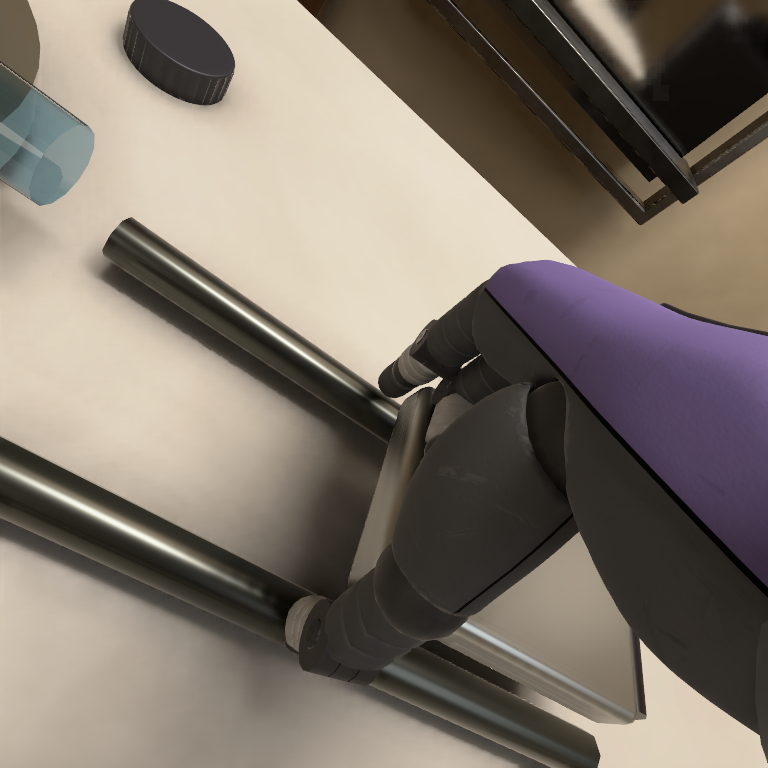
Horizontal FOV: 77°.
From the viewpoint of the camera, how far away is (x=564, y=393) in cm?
8.2

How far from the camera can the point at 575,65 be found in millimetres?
966

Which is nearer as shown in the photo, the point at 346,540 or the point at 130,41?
the point at 346,540

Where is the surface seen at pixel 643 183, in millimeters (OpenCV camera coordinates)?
(754, -583, 1396)

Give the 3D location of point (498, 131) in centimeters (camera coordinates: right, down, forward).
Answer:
(33.2, -73.2, 139.2)

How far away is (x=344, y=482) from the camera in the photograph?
207 millimetres

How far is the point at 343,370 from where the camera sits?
20.3 cm

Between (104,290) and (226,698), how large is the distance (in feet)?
0.484

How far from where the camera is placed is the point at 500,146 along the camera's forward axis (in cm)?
142.0

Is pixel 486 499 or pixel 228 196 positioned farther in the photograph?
pixel 228 196

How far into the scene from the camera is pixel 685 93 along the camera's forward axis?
3.463 feet

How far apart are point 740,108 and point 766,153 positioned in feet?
1.045

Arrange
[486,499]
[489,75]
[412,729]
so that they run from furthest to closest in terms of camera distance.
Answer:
1. [489,75]
2. [412,729]
3. [486,499]

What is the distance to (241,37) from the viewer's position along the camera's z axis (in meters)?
0.310

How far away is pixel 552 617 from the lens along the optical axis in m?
0.165

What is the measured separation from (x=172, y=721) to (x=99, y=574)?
4.7 cm

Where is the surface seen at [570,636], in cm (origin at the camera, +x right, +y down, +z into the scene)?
(6.4, 8.7, 16.6)

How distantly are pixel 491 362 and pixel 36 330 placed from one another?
15.0 cm

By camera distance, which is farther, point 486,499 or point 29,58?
point 29,58

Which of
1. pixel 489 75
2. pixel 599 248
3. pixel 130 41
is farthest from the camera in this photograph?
pixel 599 248

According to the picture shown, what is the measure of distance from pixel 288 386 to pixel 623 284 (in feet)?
5.579

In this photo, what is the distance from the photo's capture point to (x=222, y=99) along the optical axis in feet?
0.891

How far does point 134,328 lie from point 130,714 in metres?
0.125
